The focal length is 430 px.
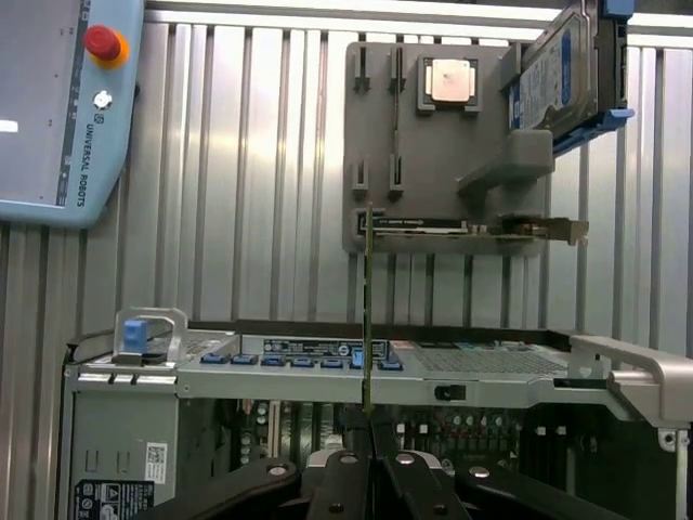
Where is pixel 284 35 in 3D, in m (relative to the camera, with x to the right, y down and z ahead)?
(-0.065, -0.242, 0.447)

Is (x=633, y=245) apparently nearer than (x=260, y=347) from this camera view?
No

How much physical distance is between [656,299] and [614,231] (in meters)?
0.084

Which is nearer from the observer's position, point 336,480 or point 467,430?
point 336,480

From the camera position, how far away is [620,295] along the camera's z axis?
443 millimetres

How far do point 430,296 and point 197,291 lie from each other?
0.238 meters

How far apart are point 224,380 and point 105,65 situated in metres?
0.335

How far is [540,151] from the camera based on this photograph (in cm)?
29.9

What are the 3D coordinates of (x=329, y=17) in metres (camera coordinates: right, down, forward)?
(-0.017, -0.261, 0.447)

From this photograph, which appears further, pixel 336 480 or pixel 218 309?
pixel 218 309

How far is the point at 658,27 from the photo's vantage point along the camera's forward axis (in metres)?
0.453

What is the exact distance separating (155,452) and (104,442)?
0.107 feet

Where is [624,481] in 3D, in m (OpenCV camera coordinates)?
(0.217, 0.169, 0.329)

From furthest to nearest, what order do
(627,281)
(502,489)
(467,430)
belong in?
(627,281)
(467,430)
(502,489)

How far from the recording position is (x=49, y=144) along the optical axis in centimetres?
40.7

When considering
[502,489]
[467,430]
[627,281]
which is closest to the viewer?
[502,489]

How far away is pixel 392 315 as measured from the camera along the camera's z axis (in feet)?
1.435

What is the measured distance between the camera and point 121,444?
0.268 m

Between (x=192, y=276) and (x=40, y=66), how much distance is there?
248 mm

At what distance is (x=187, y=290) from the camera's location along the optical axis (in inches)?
17.04

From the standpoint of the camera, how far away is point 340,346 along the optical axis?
42.0 cm

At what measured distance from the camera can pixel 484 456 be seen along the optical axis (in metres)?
0.416

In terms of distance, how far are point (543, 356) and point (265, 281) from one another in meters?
0.268
